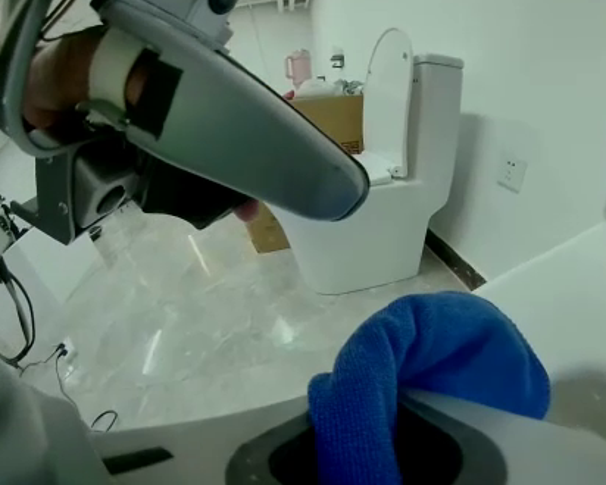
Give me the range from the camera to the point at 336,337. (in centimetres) Approximately 65.2 cm.
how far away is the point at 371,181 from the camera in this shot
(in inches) Approximately 22.6 in.
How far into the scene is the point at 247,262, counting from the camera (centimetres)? Approximately 114.4 cm.
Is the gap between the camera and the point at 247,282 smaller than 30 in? Nope.
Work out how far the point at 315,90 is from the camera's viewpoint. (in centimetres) Approximately 88.9 cm.
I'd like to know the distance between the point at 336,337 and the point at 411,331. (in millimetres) Approximately 618 mm.
